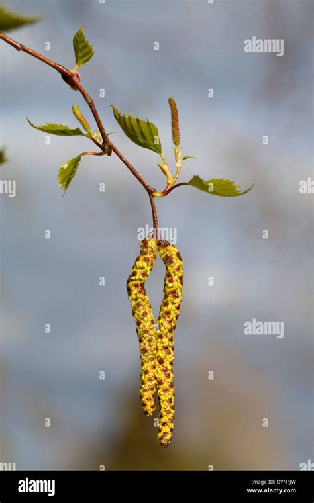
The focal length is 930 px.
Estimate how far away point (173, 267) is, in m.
0.255
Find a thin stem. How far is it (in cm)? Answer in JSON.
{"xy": [154, 216], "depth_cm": 24.4}
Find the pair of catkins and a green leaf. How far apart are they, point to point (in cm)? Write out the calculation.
Pair of catkins: pixel (156, 333), depth ≈ 25.9 cm
Green leaf: pixel (218, 186), depth ≈ 23.6 cm
Gap across the image ≈ 4.2 cm
Depth gap = 25.9 − 23.6 = 2.3 cm
Total distance = √(gap across the image² + depth gap²) = √(4.2² + 2.3²) = 4.8 cm
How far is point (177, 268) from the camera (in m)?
0.256
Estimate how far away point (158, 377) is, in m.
0.258
